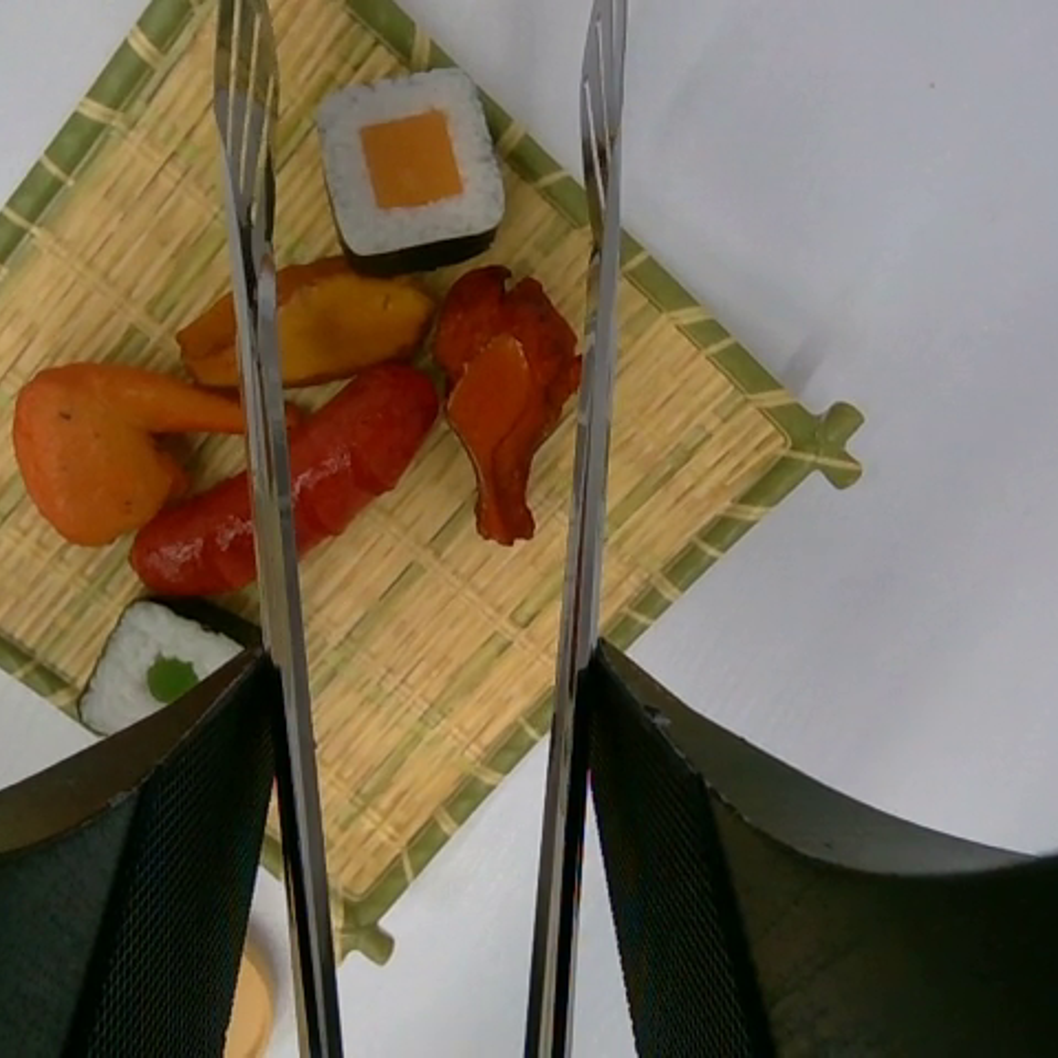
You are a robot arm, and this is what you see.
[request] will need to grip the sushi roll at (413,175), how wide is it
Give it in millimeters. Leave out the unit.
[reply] 40
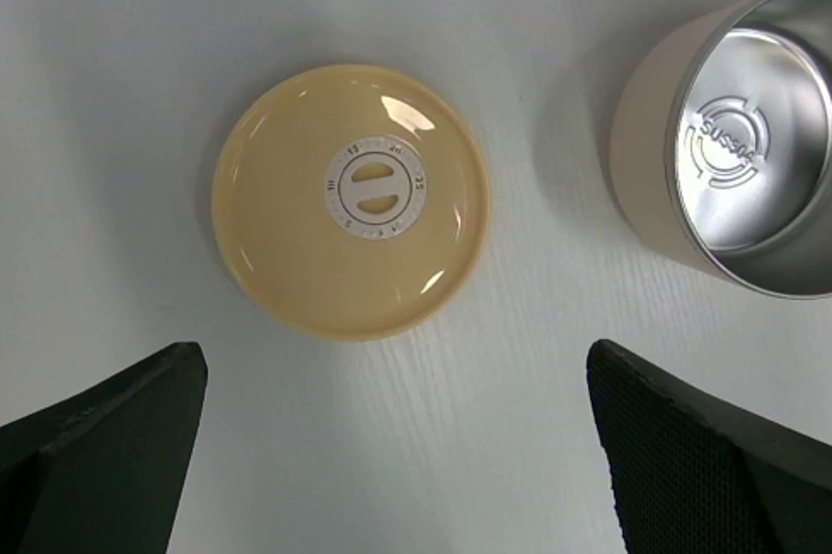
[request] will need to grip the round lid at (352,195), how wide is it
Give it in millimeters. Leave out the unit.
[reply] 114
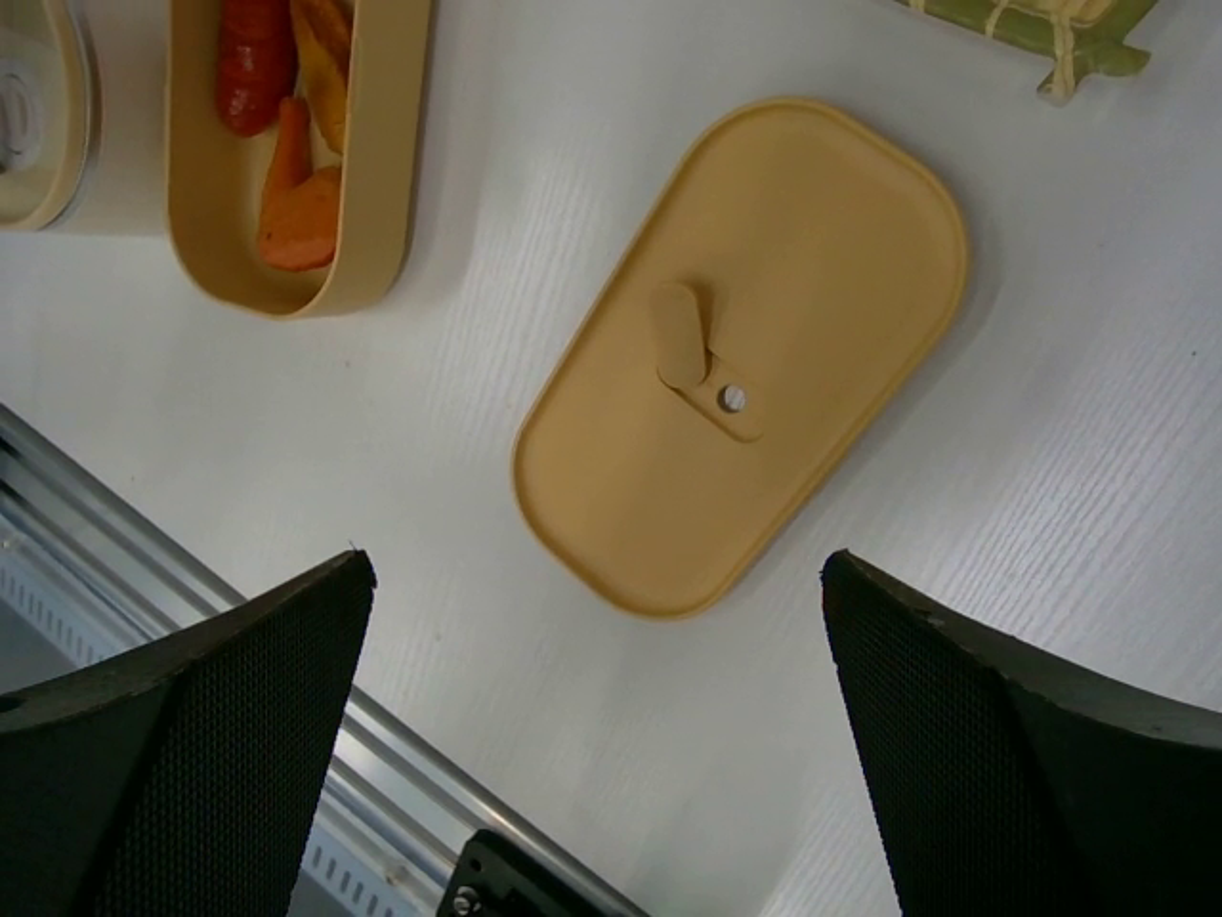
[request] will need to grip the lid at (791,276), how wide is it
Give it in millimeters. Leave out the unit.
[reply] 101
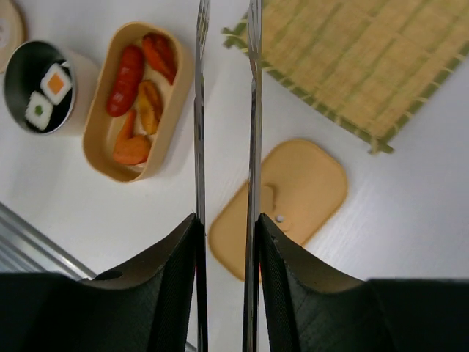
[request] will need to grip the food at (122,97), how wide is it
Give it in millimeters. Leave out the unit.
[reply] 27
